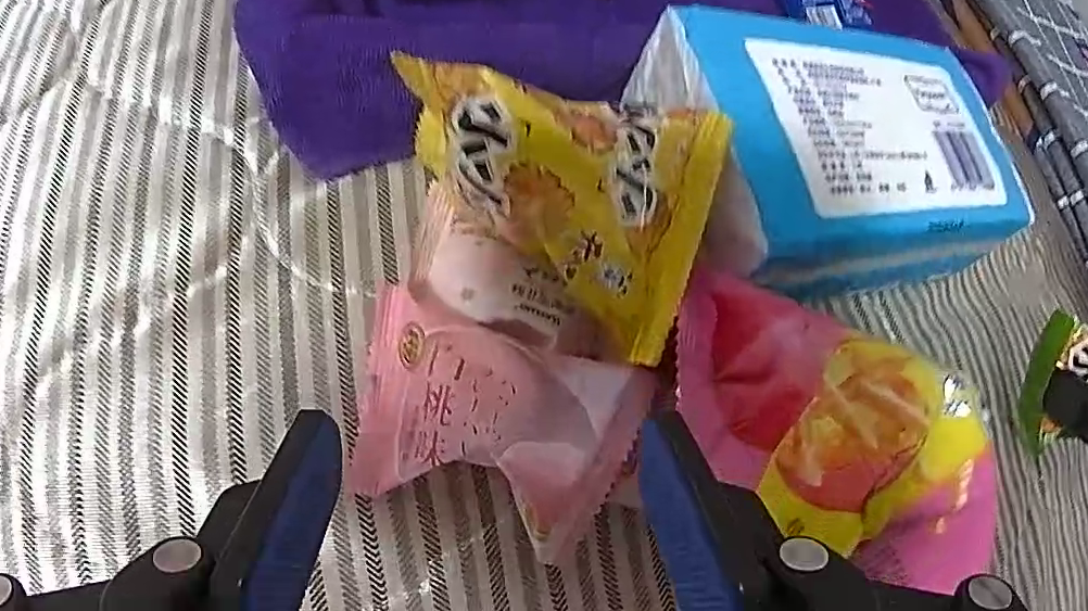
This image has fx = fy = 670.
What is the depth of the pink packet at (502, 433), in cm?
16.1
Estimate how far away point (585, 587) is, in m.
0.17
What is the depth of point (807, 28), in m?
0.20
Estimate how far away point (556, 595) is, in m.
0.17
